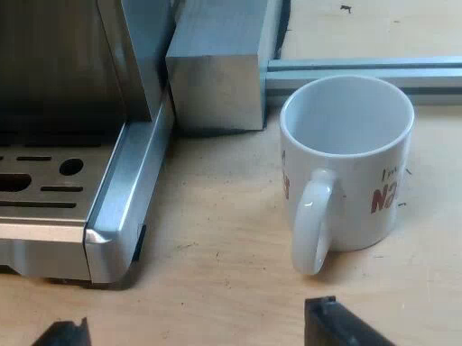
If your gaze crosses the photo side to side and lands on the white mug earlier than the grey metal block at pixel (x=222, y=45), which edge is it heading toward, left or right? left
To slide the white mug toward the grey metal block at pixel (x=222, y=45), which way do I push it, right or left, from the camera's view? left
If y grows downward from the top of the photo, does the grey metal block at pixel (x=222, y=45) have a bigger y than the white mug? no
